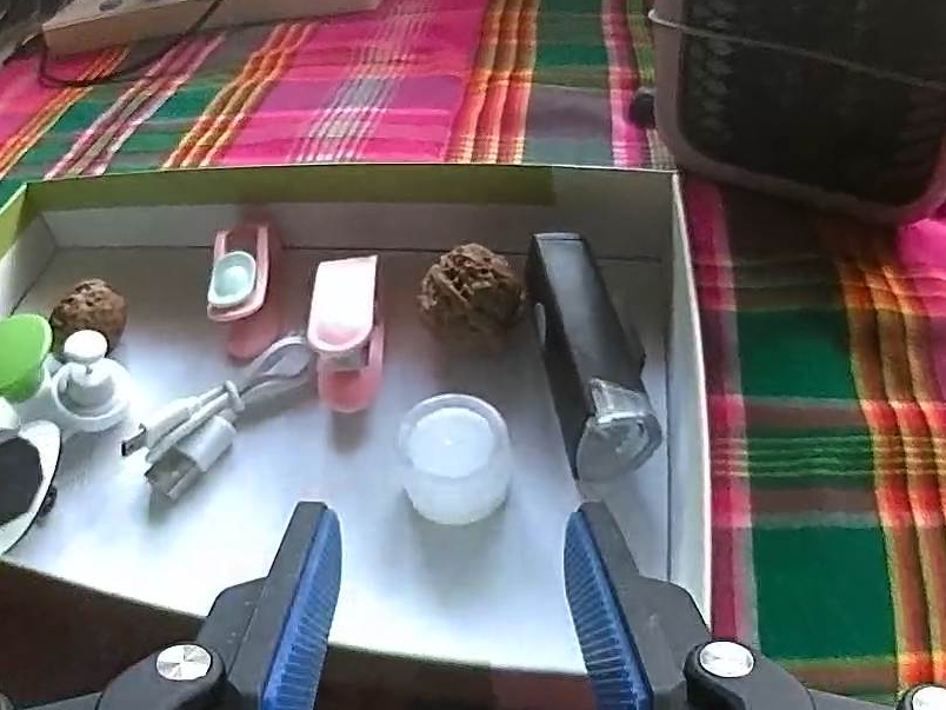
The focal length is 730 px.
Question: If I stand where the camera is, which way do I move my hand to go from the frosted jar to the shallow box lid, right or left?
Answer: Right.

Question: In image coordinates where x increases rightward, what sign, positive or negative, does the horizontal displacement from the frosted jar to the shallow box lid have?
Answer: Positive.

